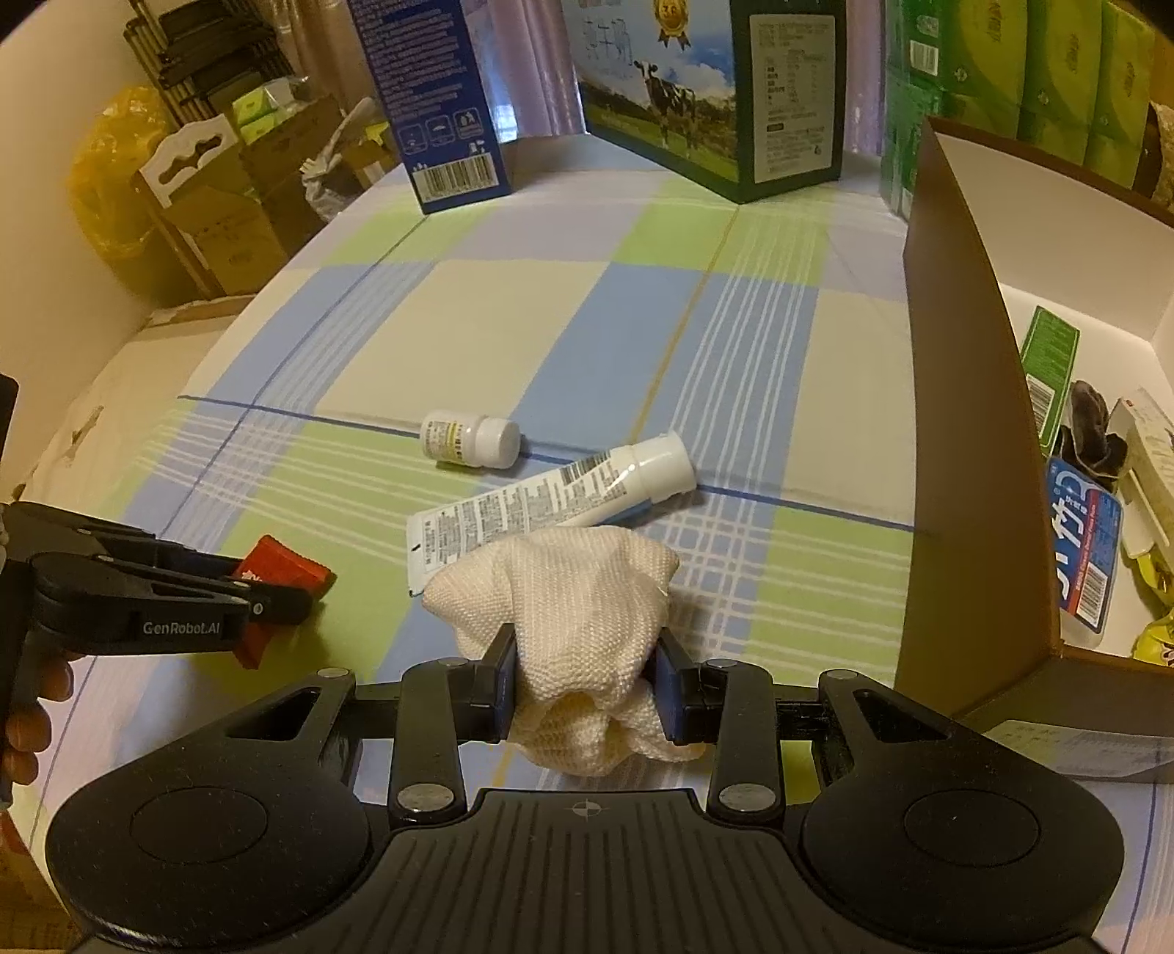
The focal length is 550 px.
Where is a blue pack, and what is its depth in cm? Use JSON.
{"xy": [425, 120], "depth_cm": 38.7}
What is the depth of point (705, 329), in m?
0.313
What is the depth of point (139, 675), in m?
0.240
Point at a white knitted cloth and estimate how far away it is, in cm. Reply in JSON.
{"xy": [585, 597], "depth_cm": 13.4}
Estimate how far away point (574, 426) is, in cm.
28.7
